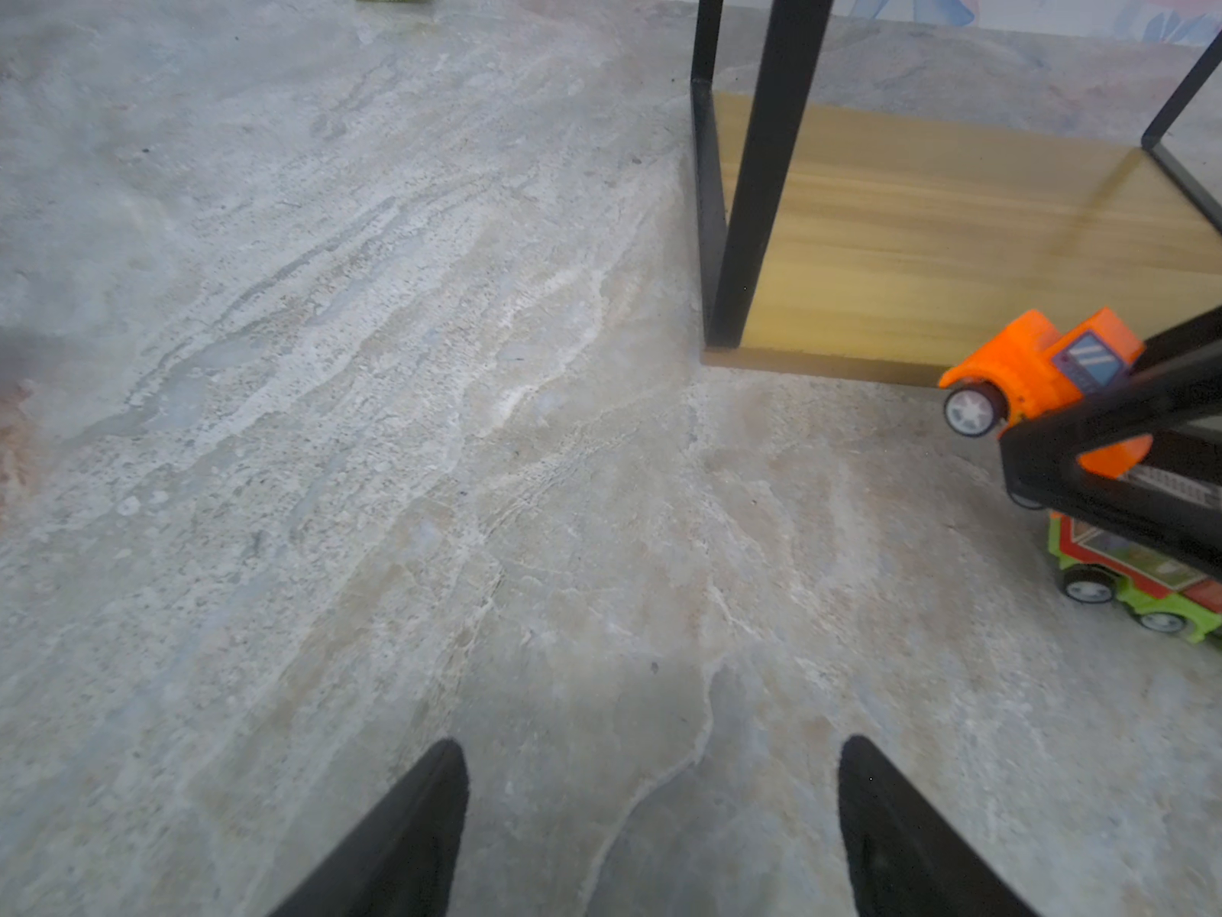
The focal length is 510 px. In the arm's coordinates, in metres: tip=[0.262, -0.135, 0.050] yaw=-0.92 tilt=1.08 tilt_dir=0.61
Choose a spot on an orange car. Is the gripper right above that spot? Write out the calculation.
Orange car: at (1033, 371)
Where the gripper would land: (634, 791)
Error right in the image ≈ 0.089 m
Error up in the image ≈ 0.074 m
Image right, in the arm's axes = (cos(yaw), sin(yaw)) = (cos(-0.92), sin(-0.92)) = (0.606, -0.796)
Image up, in the arm's axes = (-sin(yaw), cos(yaw)) = (0.796, 0.606)
Move = error right * image right + error up * image up = 0.089 * (0.606, -0.796) + 0.074 * (0.796, 0.606) = (0.113, -0.026) m
New position = tip + move = (0.262, -0.135) + (0.113, -0.026) = (0.375, -0.161) m
Length of the move = sqrt(0.113^2 + (-0.026)^2) = 0.116 m
Lined up (within 0.02 m)? 0.116 >= 0.02, so no
